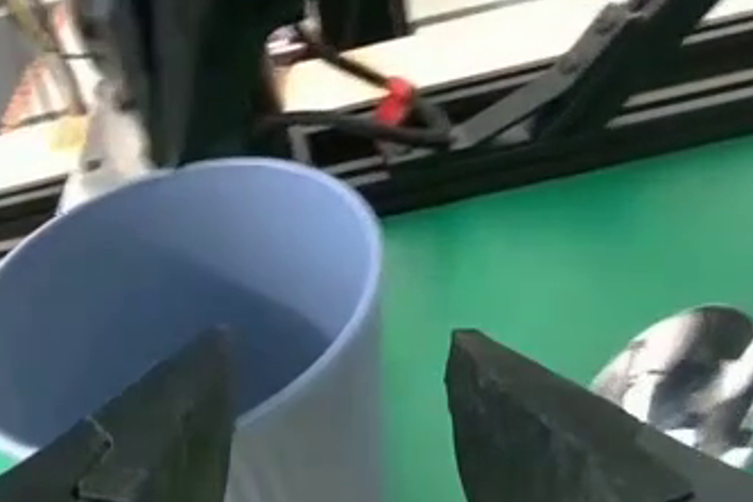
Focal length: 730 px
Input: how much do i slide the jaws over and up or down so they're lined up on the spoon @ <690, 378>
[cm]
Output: 9.6 to the right, 4.3 down
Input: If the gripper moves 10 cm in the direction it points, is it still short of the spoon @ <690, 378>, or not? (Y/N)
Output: N.
